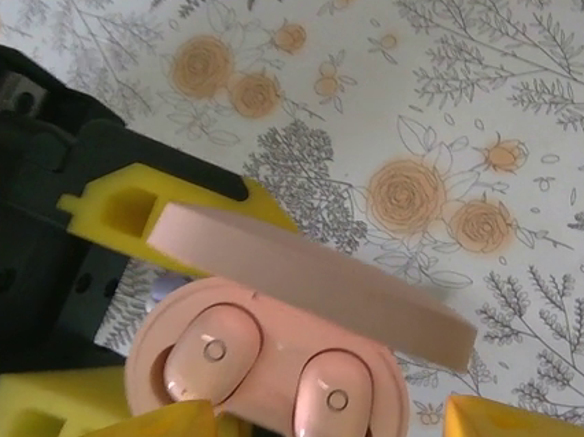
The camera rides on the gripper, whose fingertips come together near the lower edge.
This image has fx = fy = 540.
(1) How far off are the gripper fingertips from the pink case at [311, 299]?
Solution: 1.1 inches
